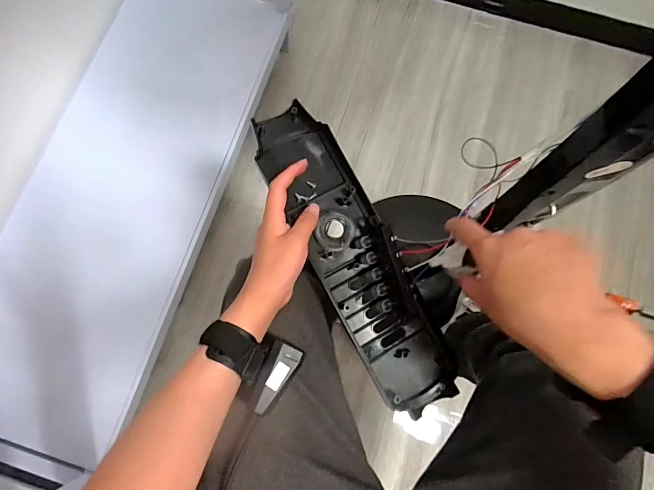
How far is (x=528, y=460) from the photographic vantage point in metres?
0.406

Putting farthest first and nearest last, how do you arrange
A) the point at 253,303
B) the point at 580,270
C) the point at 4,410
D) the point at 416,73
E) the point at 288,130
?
the point at 416,73, the point at 4,410, the point at 288,130, the point at 253,303, the point at 580,270

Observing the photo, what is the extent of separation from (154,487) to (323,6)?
1.282 metres

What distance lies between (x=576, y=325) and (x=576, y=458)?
0.192 metres

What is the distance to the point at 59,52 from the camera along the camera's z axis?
36.14 inches

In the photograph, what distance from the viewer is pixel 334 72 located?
115.1 centimetres

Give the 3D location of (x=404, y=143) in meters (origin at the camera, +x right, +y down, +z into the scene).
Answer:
(0.202, -0.268, 1.086)

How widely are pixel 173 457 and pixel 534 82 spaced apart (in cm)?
125.8

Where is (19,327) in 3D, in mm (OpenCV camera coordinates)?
(-589, 158, 754)

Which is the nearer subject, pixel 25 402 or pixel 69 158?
pixel 25 402

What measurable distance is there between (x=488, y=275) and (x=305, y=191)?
22.5cm

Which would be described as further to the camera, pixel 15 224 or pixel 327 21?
pixel 327 21

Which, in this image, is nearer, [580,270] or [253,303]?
[580,270]

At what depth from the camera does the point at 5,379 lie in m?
0.740

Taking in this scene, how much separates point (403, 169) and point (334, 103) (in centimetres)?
26.6

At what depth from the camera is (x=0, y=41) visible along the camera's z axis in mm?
780

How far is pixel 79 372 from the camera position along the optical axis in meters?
0.759

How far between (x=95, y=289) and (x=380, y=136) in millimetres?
773

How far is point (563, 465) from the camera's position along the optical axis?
38.3 cm

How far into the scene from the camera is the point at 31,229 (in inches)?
31.06

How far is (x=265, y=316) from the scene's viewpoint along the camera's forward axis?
15.33 inches

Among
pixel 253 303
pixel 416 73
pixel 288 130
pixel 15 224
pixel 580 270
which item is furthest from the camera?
pixel 416 73

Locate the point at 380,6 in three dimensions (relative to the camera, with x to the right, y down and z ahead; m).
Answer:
(0.157, -0.714, 1.227)
